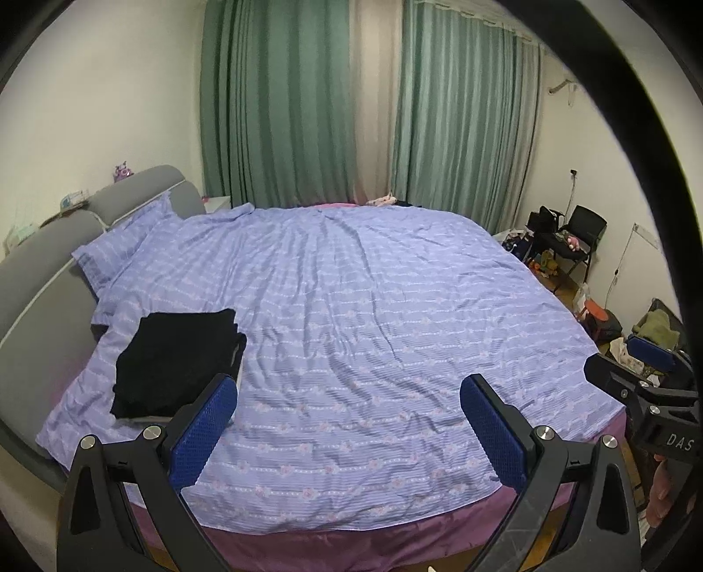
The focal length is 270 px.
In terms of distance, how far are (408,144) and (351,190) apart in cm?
69.2

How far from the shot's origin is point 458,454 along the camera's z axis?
45.9 cm

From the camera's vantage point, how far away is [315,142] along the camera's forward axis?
207.1 centimetres

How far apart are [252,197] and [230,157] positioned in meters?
0.45

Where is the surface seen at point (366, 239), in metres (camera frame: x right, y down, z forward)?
(0.084, -0.265, 1.201)

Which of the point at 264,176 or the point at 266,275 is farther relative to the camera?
the point at 264,176

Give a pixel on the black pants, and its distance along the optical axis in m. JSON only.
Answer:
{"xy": [175, 358], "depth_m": 0.494}

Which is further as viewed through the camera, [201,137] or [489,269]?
[201,137]

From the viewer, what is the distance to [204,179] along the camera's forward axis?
7.024 feet

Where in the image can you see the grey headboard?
(40,285)

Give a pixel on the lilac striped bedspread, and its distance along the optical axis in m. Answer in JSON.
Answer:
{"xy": [360, 316], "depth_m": 0.795}

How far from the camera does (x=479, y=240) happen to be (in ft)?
4.67

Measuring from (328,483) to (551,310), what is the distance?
103.3 centimetres

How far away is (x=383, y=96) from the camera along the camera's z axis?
1.85 meters

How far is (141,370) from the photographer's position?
1.492 ft

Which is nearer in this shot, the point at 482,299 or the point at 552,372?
the point at 552,372

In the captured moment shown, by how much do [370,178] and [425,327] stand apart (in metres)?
1.93

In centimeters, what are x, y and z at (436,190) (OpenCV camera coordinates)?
(85.5, -103.9, 236.0)

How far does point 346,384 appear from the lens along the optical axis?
23.96 inches

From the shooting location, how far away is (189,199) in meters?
1.44
